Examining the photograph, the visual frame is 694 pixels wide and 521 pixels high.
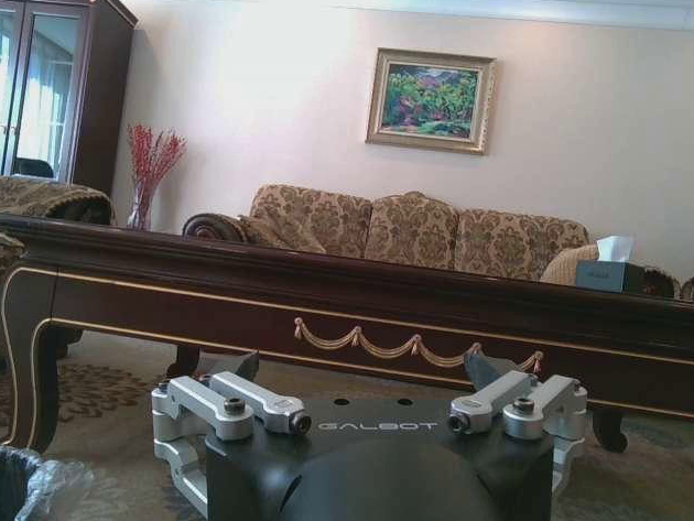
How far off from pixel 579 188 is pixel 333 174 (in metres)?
1.595

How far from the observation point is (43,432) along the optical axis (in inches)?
33.31

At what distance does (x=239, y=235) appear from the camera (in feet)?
6.700

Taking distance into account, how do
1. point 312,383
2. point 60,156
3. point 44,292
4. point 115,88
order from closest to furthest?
point 44,292
point 312,383
point 60,156
point 115,88

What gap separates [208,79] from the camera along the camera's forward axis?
2.984m

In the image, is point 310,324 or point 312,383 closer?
point 310,324

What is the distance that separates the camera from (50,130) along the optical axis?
2687 millimetres

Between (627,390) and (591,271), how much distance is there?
42.7 cm

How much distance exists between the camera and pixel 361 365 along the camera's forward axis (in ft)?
2.580

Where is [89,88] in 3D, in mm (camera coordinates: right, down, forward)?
(-1624, -1086, 2673)

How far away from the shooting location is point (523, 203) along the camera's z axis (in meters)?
2.786

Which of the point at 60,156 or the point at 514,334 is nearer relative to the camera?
the point at 514,334

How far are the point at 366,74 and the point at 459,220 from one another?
1.200 metres

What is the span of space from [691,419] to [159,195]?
304.1cm

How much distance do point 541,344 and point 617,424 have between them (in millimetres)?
909

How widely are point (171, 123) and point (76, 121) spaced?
0.587 m

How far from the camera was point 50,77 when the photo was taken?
2694 mm

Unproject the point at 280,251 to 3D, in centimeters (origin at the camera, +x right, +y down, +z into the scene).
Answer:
(-11.8, -1.6, 76.2)

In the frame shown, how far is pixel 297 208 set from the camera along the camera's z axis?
8.533 feet

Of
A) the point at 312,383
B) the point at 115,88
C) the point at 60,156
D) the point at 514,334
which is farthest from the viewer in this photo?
the point at 115,88

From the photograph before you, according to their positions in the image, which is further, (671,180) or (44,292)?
(671,180)

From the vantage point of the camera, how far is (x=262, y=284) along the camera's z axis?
2.604ft

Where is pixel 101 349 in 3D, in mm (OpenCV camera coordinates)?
(-1025, 374, 1772)
